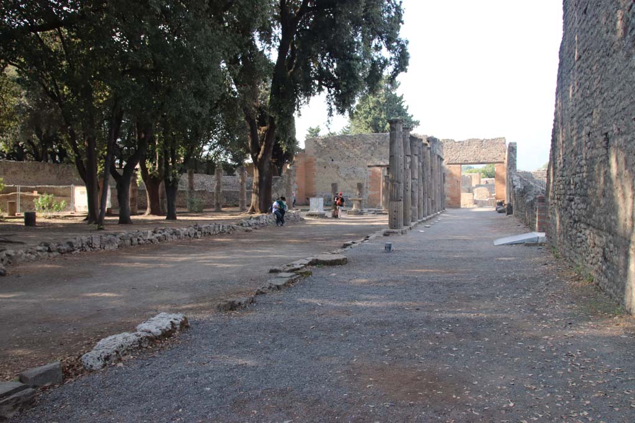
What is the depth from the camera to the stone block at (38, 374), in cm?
382.8
